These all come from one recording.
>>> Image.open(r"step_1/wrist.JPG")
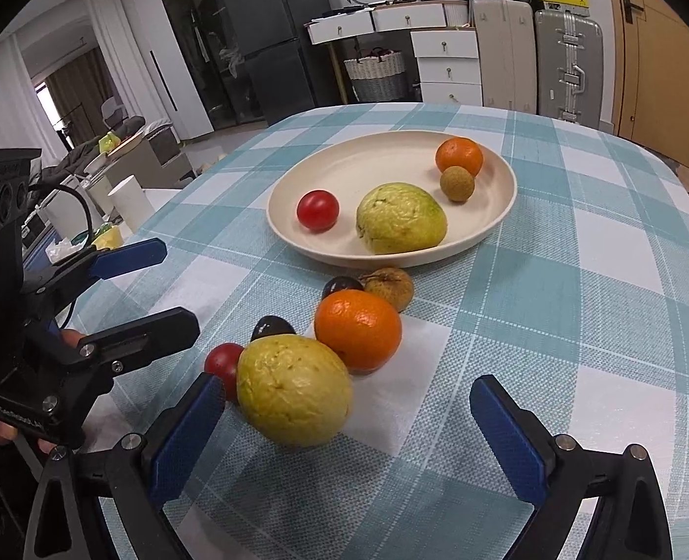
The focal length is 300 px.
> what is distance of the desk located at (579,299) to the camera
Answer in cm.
Roughly 14.7 centimetres.
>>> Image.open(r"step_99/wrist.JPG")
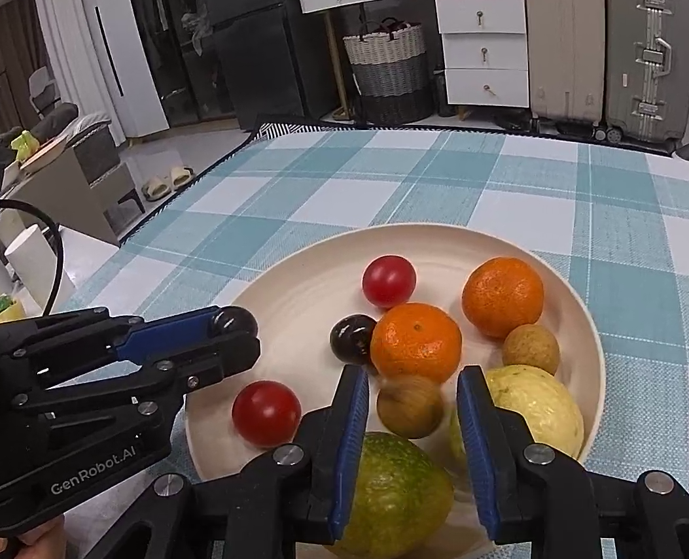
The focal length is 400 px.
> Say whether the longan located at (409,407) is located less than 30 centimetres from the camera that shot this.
Yes.
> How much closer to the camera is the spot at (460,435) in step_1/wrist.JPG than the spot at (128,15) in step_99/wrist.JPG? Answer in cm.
207.1 centimetres.
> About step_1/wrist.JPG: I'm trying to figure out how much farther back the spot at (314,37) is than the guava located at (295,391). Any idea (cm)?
Roughly 138.5 centimetres.
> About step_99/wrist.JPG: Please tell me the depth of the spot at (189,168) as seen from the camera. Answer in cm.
Roughly 210.9 centimetres.
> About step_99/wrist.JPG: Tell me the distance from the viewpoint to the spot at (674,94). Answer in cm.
Roughly 100.7 centimetres.
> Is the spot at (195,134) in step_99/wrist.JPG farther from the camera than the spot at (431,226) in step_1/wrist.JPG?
Yes.
